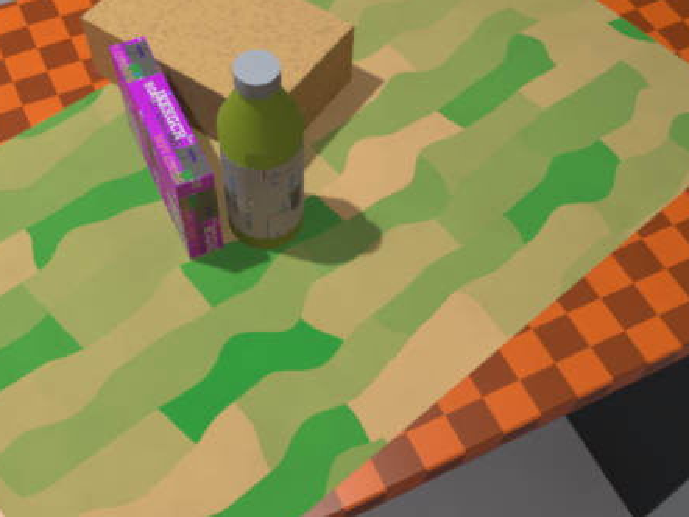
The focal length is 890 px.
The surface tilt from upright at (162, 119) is 90 deg.
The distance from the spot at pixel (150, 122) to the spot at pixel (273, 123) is 10.3 centimeters.
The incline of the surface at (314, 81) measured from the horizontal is 90 deg.
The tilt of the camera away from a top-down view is 32 deg.
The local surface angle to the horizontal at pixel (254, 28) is 0 deg.
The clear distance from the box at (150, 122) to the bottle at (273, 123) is 1.1 centimeters.
